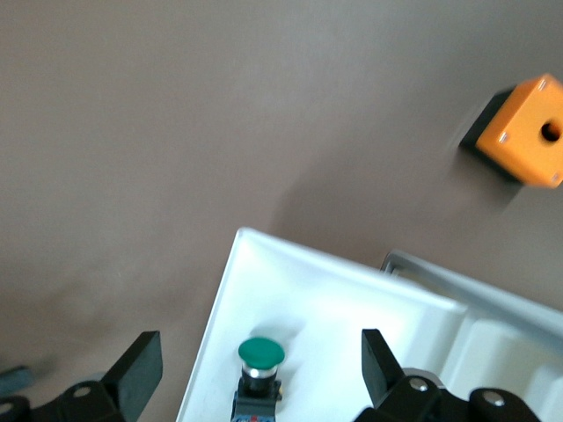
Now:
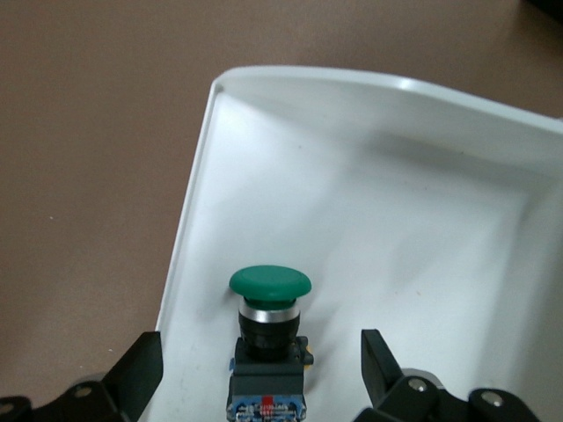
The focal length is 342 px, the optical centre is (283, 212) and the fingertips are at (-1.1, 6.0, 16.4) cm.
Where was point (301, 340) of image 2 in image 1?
[277, 383]
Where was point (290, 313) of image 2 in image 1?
[271, 371]
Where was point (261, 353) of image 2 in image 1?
[252, 392]
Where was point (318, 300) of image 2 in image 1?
[289, 360]
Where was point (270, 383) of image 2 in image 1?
[256, 409]
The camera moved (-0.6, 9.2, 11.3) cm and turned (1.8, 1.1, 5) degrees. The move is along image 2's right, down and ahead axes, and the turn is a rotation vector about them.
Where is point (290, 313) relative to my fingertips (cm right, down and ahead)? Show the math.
Same point in image 1: (271, 371)
Lens distortion: small
Without the rotation = (271, 371) rotated by (-1.8, -1.1, -5) degrees = (279, 385)
Disparity in y = 385 - 313 = 72 px
Pixels from centre = 385 - 212 = 173 px
Depth = (focal length * move down - pixels from centre * move ahead) / disparity = (342 * 9.2 - 173 * 11.3) / 72 = (3146.4 - 1954.9) / 72 = 1191.5 / 72 = 16.5 cm
Right of the camera = (x - centre x) * depth / focal length = (290 - 283) * 16.5 / 342 = 0.3 cm
Down from the camera = (y - centre y) * depth / focal length = (313 - 212) * 16.5 / 342 = 4.9 cm
Offset = (right, down, depth) - fingertips = (0.3, 4.9, 16.5) - (-1.1, 6.0, 16.4) = (1.4, -1.1, 0.1) cm
If I closed now, would that point be between the fingertips? yes
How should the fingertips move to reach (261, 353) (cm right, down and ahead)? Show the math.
Same point in image 1: (252, 392)
Lens distortion: too large to triangulate
Depth by eye: about 15.6 cm
Right of the camera = (x - centre x) * depth / focal length = (261 - 283) * 15.6 / 342 = -1.0 cm
Down from the camera = (y - centre y) * depth / focal length = (353 - 212) * 15.6 / 342 = 6.4 cm
Offset = (right, down, depth) - fingertips = (-1.0, 6.4, 15.6) - (-1.1, 6.0, 16.4) = (0.1, 0.4, -0.8) cm
If I closed now, would that point be between the fingertips? yes
